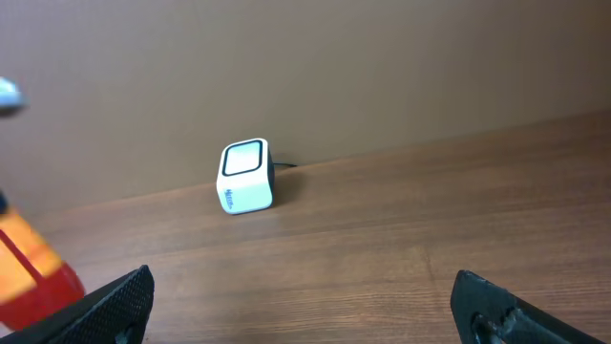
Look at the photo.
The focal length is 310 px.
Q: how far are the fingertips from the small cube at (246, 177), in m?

0.424 m in a straight line.

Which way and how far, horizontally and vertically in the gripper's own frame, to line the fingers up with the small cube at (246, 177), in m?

It's 0.094 m left and 0.149 m down.

